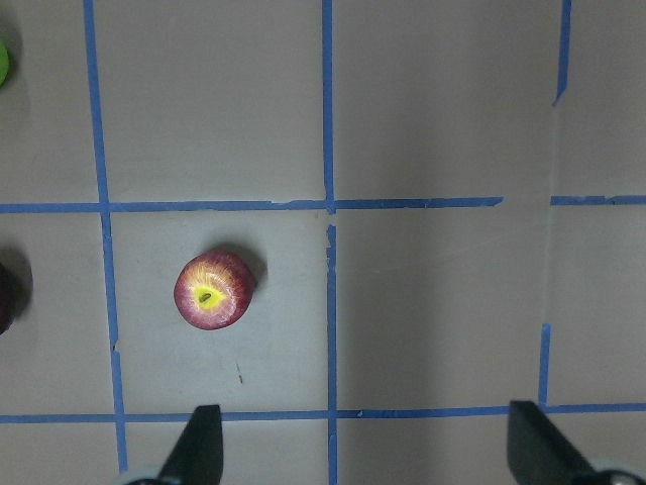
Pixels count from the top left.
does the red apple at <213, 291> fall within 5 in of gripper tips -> No.
